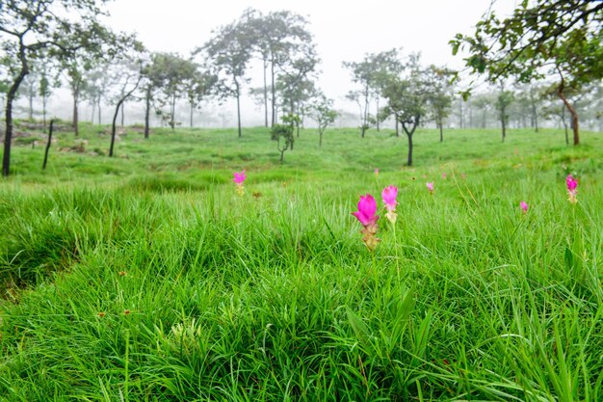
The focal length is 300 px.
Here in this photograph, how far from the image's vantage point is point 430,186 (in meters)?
2.87

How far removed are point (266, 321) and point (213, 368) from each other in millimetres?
273

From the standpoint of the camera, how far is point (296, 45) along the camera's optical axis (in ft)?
196

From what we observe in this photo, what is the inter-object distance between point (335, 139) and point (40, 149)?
3558 centimetres

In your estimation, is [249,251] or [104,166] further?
[104,166]

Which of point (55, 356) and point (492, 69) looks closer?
point (55, 356)

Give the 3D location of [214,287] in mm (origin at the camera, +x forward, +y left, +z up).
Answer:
(1719, 502, -499)

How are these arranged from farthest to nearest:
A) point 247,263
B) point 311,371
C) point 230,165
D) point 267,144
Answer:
point 267,144 → point 230,165 → point 247,263 → point 311,371

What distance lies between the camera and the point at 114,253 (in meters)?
2.23

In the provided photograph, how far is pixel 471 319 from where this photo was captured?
1236 millimetres

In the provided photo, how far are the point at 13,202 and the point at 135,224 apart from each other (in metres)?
1.92

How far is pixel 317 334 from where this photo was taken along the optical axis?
1.31 meters

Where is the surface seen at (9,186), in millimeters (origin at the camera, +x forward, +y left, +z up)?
(4738, 4638, 229)

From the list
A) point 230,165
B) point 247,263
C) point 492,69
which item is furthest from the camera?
point 230,165

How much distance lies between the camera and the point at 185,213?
3.22 m

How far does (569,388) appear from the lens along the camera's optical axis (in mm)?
754

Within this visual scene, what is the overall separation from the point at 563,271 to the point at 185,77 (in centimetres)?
4889

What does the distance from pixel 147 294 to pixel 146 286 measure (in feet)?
0.46

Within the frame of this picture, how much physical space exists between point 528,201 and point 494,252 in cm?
213

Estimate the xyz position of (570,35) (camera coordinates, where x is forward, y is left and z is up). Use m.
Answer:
(5.31, -4.79, 2.95)

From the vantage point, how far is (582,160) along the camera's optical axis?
10.4m

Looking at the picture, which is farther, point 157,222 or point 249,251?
point 157,222

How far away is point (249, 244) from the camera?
2.16 meters
